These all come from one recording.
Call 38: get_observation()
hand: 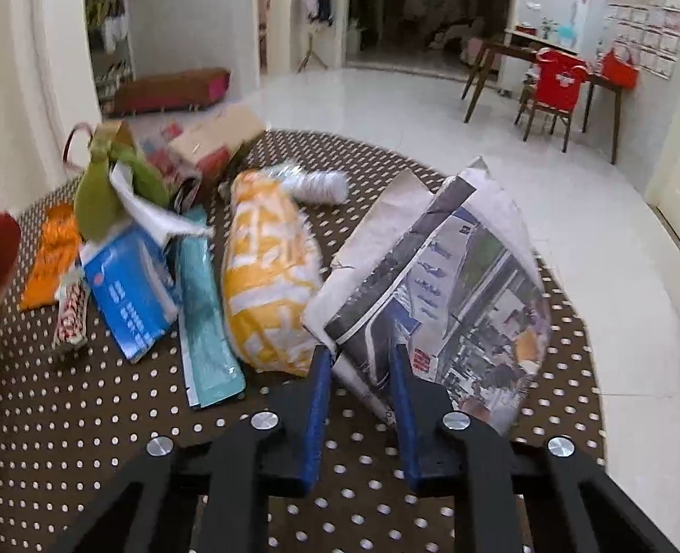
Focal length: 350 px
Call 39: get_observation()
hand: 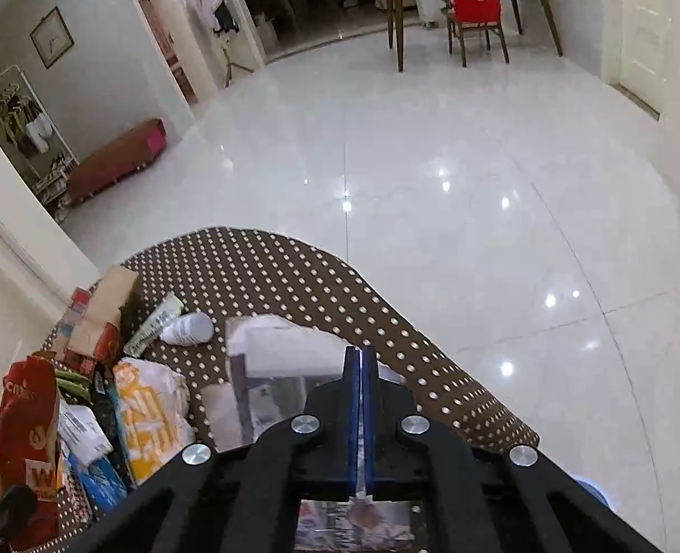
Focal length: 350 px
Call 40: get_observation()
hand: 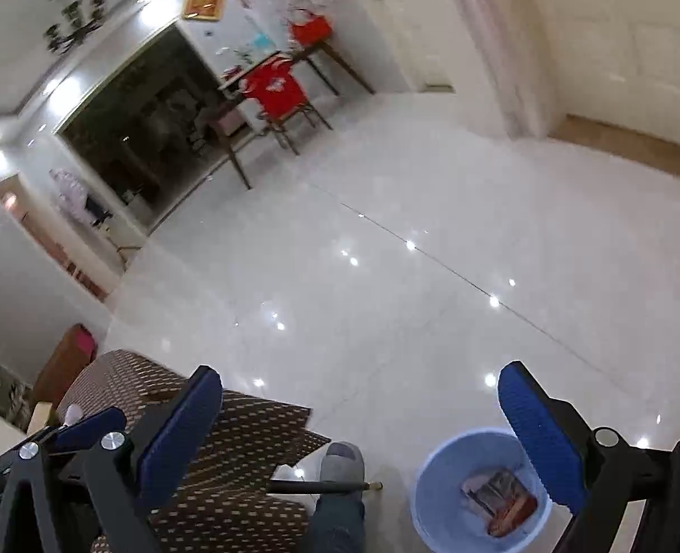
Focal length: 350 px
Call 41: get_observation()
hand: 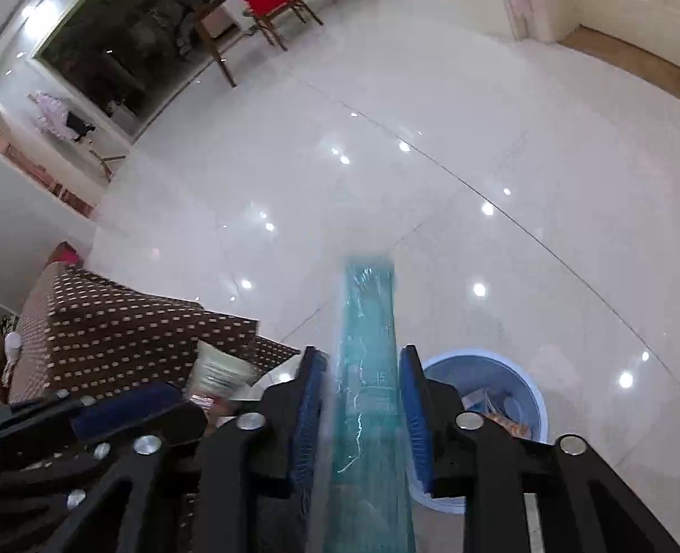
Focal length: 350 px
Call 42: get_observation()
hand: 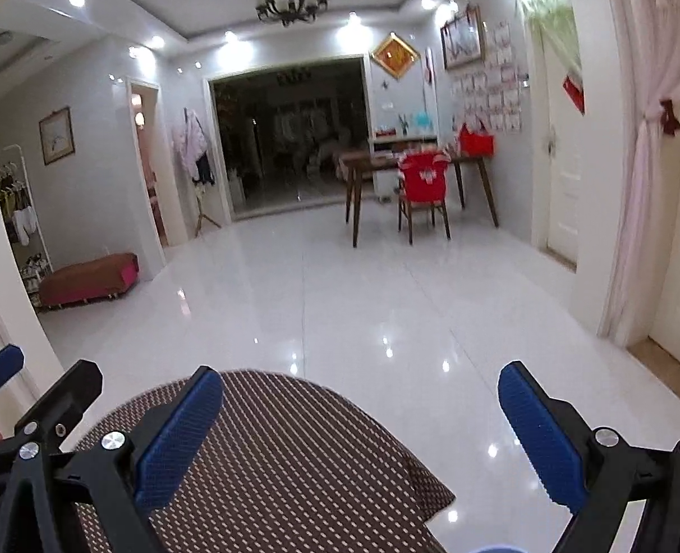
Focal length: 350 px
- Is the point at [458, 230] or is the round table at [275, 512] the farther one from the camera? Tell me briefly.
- The point at [458, 230] lies farther out.
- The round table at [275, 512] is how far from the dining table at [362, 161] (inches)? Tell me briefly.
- 122.9 inches or so.
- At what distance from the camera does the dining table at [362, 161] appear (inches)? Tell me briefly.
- About 123.3 inches.
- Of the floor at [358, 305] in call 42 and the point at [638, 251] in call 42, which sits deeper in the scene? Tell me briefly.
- I think the floor at [358, 305] in call 42.
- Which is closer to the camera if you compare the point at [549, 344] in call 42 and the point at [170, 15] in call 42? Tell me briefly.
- It's the point at [549, 344] in call 42.
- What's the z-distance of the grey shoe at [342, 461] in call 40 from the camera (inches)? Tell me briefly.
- It's about 32.0 inches away.
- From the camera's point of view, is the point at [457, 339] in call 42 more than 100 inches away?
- no
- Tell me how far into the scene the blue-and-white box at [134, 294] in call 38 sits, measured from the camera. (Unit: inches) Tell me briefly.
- Maybe 7.0 inches.
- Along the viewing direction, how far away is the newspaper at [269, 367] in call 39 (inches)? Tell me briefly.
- Estimated at 7.9 inches.
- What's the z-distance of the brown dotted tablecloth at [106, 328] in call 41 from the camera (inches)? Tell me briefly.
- It's 9.8 inches away.
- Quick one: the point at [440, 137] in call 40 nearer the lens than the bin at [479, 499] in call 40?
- no
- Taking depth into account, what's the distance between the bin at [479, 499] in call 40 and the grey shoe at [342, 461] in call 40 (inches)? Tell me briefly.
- About 14.4 inches, straight-line.
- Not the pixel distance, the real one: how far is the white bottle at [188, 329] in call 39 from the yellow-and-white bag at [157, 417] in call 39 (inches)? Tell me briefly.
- That's roughly 3.8 inches.
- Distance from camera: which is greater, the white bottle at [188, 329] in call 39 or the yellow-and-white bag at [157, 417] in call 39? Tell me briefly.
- The farther one is the white bottle.
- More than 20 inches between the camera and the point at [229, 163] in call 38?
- no
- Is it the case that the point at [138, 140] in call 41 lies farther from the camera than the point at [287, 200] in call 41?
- yes
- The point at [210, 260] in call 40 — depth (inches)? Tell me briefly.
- Maybe 93.3 inches.
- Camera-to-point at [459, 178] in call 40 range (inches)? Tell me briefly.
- 56.9 inches from the camera.
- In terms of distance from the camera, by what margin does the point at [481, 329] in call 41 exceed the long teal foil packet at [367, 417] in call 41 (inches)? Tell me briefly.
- Something like 25.0 inches.
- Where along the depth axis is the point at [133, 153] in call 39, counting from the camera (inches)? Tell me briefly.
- It's about 103.2 inches away.
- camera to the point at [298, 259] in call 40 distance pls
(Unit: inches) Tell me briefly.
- 67.4 inches.
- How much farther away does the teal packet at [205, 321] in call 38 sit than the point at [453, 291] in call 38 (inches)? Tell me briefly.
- Something like 2.3 inches.
